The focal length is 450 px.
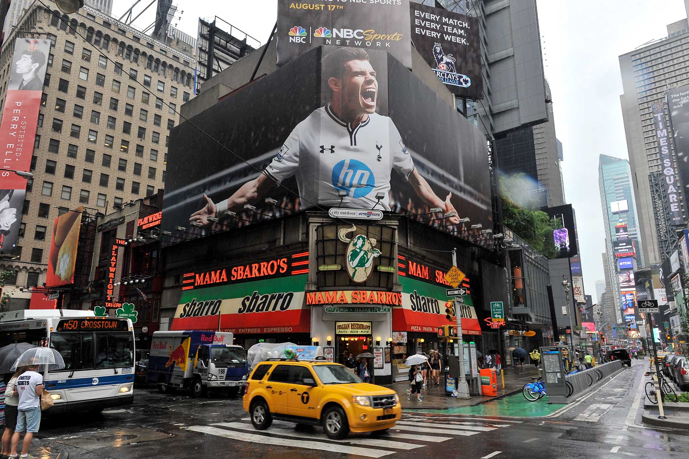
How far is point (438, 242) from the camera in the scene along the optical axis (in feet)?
113

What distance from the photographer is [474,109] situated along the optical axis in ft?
185

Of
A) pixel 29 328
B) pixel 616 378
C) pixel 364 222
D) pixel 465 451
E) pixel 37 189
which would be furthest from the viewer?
pixel 37 189

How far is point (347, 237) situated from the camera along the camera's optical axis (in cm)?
2694

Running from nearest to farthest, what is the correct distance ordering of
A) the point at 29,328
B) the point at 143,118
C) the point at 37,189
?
1. the point at 29,328
2. the point at 37,189
3. the point at 143,118

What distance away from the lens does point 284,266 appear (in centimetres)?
2883

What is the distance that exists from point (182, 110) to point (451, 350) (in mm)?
34354

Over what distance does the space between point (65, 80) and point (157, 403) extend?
2411 inches

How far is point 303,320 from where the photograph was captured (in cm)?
2616

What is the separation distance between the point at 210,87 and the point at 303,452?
42964 mm

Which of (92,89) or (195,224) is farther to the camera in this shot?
(92,89)

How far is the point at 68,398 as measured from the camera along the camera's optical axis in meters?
12.9

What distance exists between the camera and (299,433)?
11.5 metres

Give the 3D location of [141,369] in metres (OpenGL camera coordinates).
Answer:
(-11.76, -8.10, -26.25)

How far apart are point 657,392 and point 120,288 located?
4307cm

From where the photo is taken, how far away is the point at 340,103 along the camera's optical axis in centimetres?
2866

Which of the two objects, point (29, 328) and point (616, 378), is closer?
point (29, 328)

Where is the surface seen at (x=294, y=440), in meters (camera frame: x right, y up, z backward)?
(-1.18, -4.92, -10.60)

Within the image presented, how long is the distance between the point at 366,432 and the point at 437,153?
26.0 meters

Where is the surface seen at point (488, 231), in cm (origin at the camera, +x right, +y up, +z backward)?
(1246, -15, -3922)

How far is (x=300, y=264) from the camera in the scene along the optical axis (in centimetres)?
2791

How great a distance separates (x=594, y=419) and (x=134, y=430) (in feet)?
44.5

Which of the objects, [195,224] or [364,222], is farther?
[195,224]
